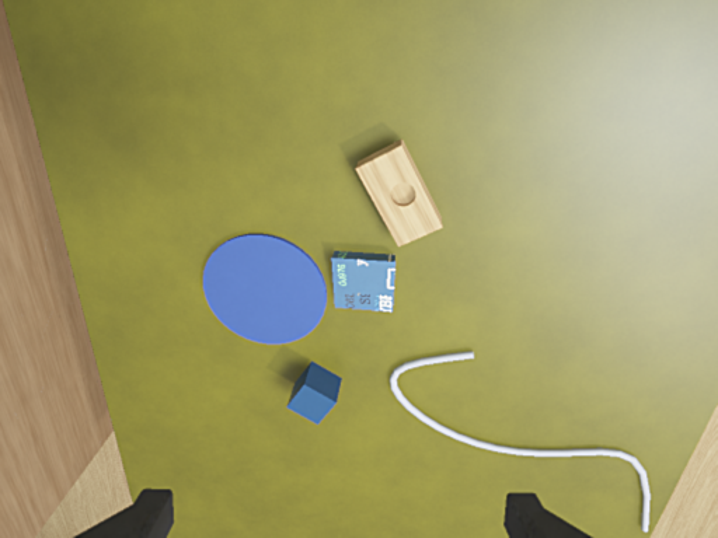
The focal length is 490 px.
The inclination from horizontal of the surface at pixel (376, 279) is 14 degrees.
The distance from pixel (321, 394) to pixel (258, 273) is 11 centimetres.
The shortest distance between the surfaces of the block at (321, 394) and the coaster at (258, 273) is 3 centimetres.
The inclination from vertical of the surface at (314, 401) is 89 degrees.
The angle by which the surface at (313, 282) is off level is 1 degree.
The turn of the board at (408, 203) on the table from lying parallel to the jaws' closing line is 59 degrees.
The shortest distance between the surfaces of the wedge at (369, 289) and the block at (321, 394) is 6 centimetres.
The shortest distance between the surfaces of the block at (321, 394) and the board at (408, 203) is 14 centimetres.
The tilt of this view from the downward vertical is 28 degrees.
